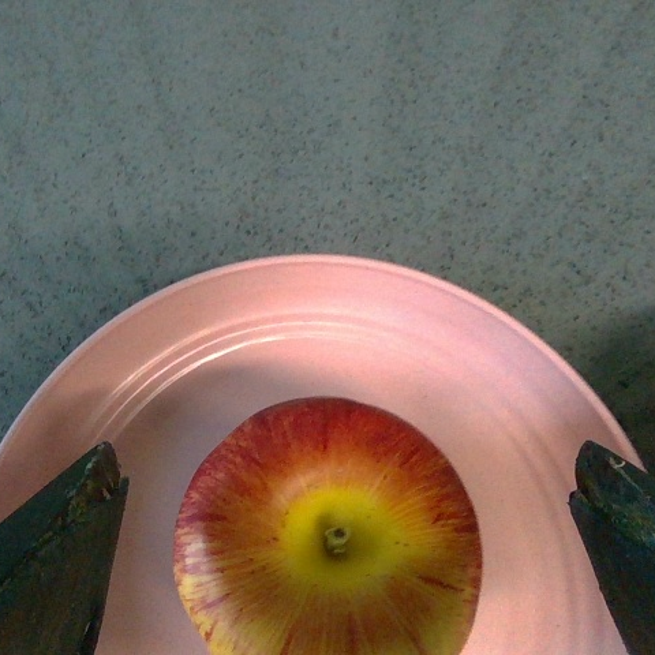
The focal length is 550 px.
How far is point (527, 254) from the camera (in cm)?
22.4
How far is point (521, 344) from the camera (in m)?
0.175
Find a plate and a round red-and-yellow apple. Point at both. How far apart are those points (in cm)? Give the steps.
Plate: at (243, 337), depth: about 18.8 cm
Round red-and-yellow apple: at (329, 531), depth: about 11.0 cm
Offset in the image plane: about 4.6 cm
Depth offset = 18.8 - 11.0 = 7.8 cm
Straight-line distance = sqrt(offset in the image plane^2 + depth offset^2) = sqrt(4.6^2 + 7.8^2) = 9.1 cm
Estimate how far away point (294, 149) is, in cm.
25.2
